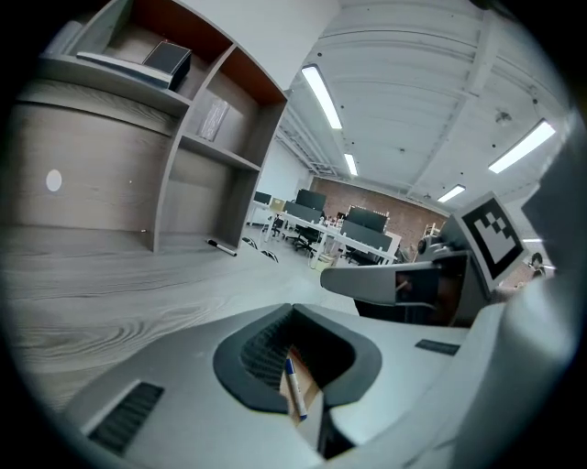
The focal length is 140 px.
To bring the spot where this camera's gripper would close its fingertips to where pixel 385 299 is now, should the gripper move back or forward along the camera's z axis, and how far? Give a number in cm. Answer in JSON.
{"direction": "back", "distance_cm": 2.0}

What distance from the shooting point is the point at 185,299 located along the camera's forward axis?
0.578 ft

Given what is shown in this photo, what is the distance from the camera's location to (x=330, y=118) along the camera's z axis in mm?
1759

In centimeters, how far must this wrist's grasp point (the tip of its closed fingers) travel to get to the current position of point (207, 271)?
25.3

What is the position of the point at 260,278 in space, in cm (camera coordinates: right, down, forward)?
(-7.6, 11.8, 33.1)

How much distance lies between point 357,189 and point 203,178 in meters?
5.007

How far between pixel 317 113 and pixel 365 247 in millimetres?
2637

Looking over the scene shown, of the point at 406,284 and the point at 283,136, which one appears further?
the point at 283,136

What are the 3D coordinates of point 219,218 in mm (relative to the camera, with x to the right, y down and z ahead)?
(-271, -47, 490)

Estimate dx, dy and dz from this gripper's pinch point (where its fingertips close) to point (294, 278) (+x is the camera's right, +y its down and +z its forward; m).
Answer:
(0.002, 0.086, 0.277)

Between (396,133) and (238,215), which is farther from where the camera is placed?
(396,133)

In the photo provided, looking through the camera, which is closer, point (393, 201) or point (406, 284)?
point (406, 284)

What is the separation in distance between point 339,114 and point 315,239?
2.564 metres

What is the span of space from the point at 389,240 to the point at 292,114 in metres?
2.928

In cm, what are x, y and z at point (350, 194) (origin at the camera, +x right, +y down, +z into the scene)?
(209.3, -128.2, 456.5)

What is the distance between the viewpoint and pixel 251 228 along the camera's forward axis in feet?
12.072

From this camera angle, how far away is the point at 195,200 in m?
0.396

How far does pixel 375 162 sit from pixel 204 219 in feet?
13.672

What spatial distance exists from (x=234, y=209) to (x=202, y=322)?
38.0 centimetres

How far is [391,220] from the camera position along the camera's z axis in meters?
3.966

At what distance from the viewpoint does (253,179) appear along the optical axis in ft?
1.384

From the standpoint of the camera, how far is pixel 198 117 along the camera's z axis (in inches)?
11.36

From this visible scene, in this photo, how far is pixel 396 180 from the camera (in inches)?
137.94

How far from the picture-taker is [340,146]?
9.527ft

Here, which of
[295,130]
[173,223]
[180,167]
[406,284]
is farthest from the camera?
[295,130]

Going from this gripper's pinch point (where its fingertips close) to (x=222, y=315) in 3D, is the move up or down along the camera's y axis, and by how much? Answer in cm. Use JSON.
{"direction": "down", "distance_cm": 7.8}

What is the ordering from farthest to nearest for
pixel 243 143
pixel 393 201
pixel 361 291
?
pixel 393 201, pixel 243 143, pixel 361 291
